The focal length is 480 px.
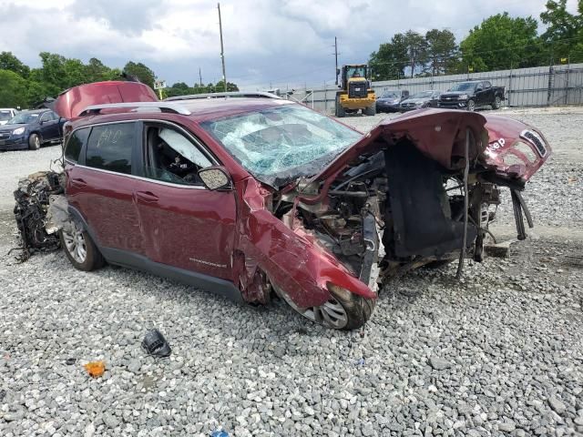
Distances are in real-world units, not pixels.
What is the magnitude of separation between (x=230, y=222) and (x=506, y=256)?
273 cm

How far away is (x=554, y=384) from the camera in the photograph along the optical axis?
277 cm

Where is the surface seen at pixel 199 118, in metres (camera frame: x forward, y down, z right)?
(4.04, -0.84, -0.78)

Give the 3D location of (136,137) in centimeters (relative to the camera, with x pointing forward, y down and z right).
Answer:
(441, -74, -143)

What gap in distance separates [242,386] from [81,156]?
335 cm

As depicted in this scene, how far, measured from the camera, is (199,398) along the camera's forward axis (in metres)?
2.98

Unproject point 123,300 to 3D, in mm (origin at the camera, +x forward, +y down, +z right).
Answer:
(4480, 770, -1570)

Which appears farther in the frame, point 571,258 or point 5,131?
point 5,131

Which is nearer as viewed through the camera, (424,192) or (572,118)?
(424,192)

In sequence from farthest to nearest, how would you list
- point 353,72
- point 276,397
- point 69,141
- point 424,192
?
1. point 353,72
2. point 69,141
3. point 424,192
4. point 276,397

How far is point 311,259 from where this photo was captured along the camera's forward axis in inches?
123

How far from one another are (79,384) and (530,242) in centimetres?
440

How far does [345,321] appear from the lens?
3.35 metres

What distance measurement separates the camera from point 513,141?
3.70 meters

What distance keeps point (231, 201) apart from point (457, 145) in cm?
169

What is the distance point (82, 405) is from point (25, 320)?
1.67 m

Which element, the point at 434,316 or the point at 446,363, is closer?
the point at 446,363

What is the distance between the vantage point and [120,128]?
181 inches

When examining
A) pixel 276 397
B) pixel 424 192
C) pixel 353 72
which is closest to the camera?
pixel 276 397

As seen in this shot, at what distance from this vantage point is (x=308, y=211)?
3.57m

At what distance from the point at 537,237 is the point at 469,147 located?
241 centimetres

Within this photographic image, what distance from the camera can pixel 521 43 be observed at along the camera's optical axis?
191ft

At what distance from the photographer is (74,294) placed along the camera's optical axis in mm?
4734
